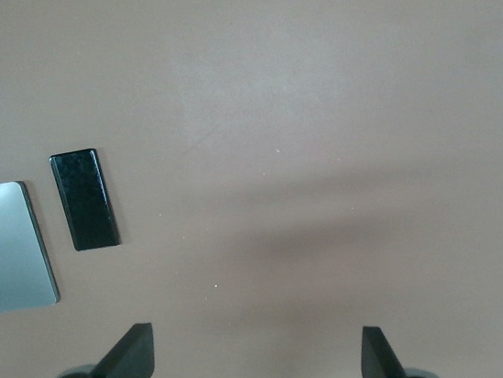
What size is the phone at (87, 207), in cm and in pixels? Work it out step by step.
Real size ≈ 15.8 cm
Edge pixels: (72, 152), (98, 247)
Size in the image = √((98 - 72)² + (247 - 152)²) = 98 px
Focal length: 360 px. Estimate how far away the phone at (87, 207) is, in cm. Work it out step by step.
Distance = focal length · real size / size in the image = 360 · 15.8 / 98 = 58.0 cm
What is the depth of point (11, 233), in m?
0.571
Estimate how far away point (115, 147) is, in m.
0.548
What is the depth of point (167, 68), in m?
0.523
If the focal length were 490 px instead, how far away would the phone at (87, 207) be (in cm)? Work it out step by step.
Distance = focal length · real size / size in the image = 490 · 15.8 / 98 = 79.0 cm
